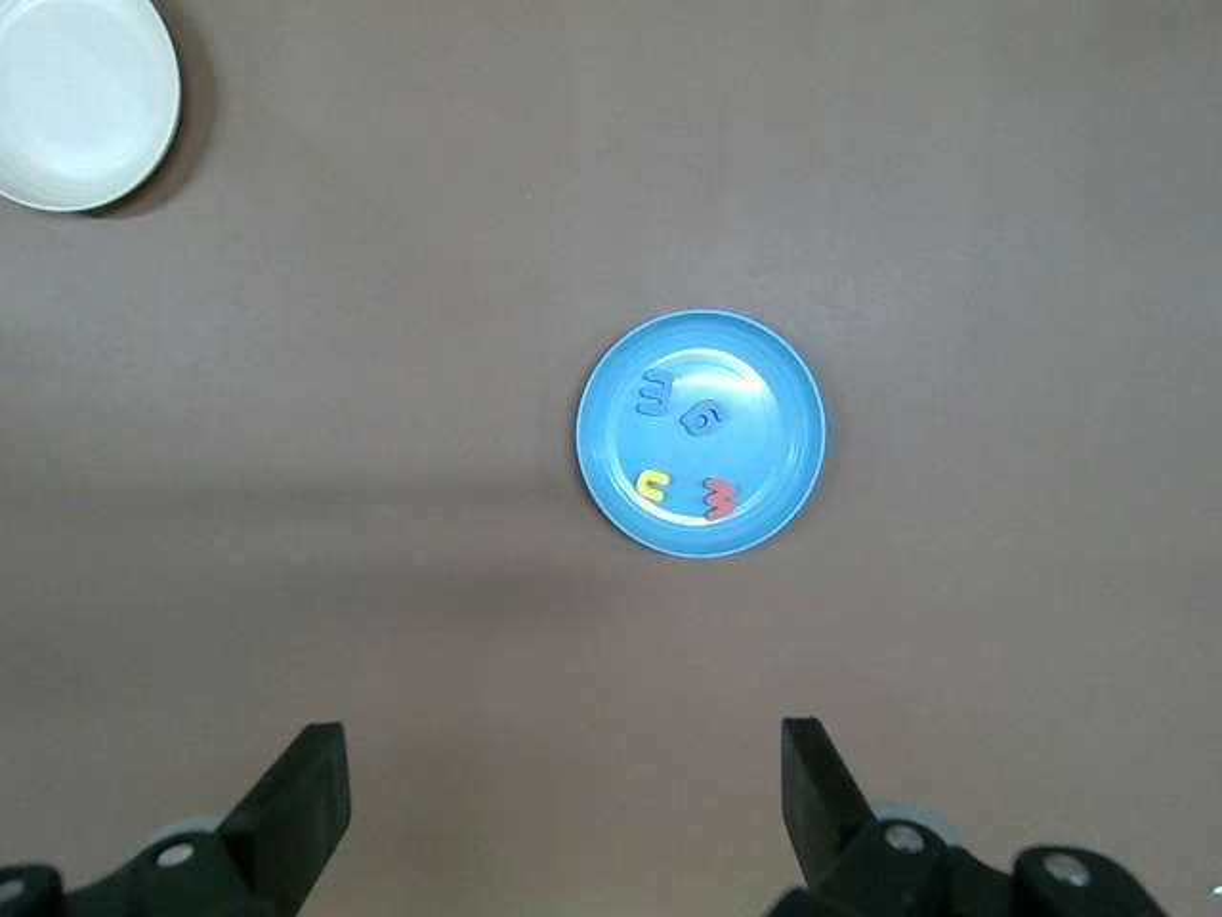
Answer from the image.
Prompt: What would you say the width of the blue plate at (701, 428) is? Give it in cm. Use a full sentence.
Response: Edge to edge, the blue plate at (701, 428) spans 19.5 cm.

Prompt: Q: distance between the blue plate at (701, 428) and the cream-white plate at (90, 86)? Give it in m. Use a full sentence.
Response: From the blue plate at (701, 428) to the cream-white plate at (90, 86) it is 0.568 m.

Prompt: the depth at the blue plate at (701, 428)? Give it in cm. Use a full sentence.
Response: The estimated depth of the blue plate at (701, 428) from the camera is 60.3 cm.

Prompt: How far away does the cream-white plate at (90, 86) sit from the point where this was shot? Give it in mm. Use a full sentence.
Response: The distance between the lens and the cream-white plate at (90, 86) is 594 mm.

